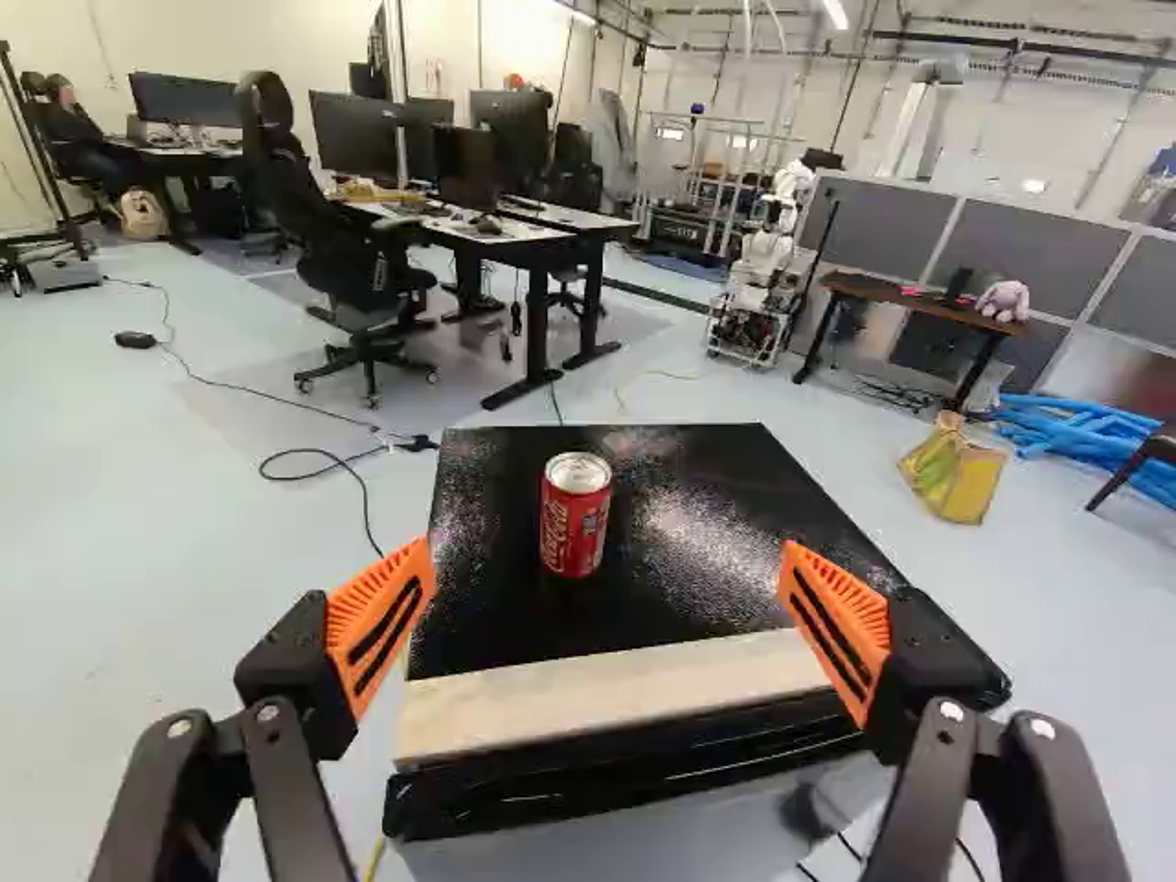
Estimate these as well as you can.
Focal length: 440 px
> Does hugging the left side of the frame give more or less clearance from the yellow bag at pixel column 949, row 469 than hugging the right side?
more
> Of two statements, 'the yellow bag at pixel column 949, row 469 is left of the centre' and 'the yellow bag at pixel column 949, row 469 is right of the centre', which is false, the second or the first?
the first
